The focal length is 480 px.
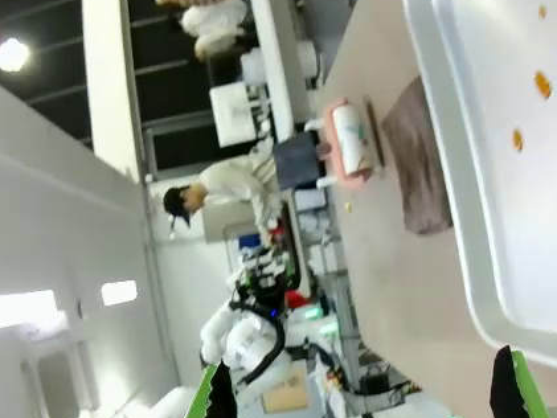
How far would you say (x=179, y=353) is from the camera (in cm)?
551.0

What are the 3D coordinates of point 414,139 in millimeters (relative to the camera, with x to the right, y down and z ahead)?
(157, -80, 537)

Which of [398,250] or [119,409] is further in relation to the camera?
[119,409]

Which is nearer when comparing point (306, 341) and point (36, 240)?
point (306, 341)

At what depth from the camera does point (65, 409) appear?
2743 mm

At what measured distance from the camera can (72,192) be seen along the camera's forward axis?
12.412 ft

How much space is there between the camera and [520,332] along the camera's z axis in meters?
0.357

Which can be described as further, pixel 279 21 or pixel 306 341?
pixel 306 341

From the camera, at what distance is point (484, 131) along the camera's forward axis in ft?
1.268

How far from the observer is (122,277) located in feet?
14.961

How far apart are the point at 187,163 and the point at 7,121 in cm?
326.5

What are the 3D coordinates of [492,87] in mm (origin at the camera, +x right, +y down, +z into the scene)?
(173, -99, 357)

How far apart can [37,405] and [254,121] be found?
3.571 m

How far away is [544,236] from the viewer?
1.052 feet

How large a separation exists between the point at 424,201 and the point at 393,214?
0.166 meters

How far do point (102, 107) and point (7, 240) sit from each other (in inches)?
123.31

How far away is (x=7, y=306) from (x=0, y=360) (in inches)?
13.50

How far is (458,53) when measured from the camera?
40.1 centimetres

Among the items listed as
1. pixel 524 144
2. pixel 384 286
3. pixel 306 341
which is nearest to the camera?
pixel 524 144

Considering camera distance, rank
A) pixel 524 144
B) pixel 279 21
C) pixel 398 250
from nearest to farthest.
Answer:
pixel 524 144
pixel 398 250
pixel 279 21

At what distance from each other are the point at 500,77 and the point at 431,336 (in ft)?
1.265

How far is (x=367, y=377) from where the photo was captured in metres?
2.352

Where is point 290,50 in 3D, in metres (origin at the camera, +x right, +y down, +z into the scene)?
(0.053, -0.685, 2.017)
